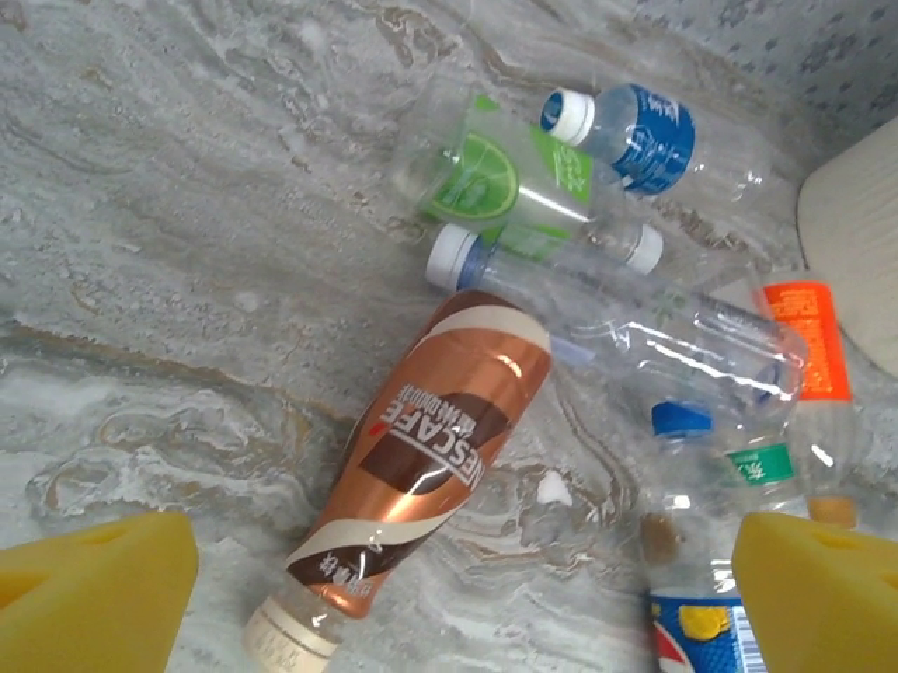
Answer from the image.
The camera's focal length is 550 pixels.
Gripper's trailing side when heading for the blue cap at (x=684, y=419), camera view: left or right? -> Left
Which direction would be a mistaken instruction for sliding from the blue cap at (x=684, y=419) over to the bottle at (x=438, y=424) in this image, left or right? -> Right
